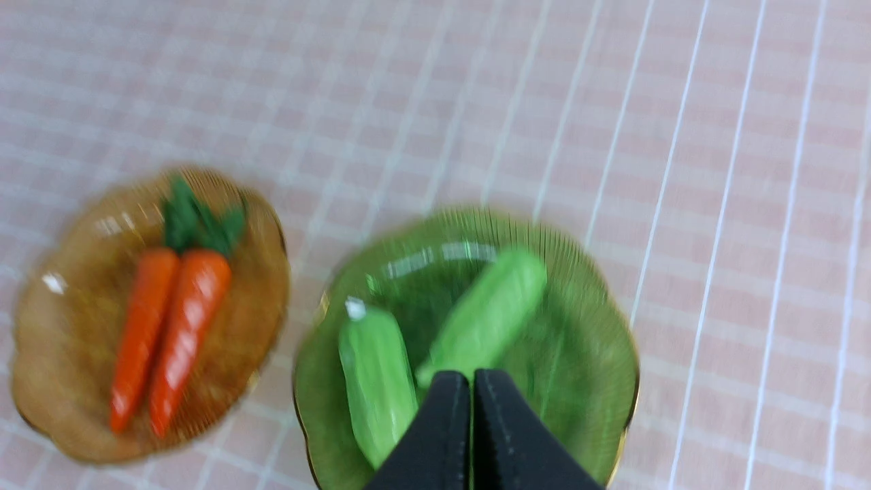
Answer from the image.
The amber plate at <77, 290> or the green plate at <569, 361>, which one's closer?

the green plate

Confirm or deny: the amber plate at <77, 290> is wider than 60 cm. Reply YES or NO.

NO

